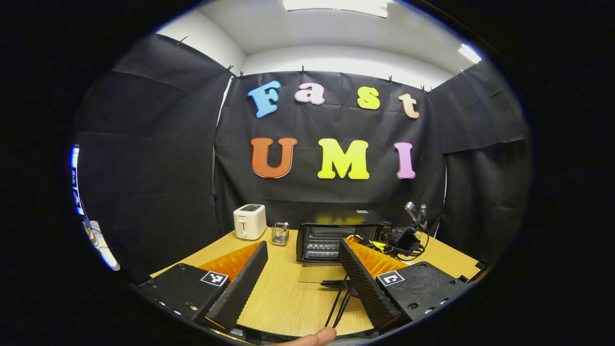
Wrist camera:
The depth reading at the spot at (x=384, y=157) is 885 millimetres.
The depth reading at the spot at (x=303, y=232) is 443 millimetres.
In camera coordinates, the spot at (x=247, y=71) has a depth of 969 millimetres.
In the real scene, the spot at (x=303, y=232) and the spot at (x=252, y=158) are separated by 644 millimetres, point to point.
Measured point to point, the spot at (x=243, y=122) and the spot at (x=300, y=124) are 384 millimetres apart.
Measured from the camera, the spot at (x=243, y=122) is 913 millimetres away.
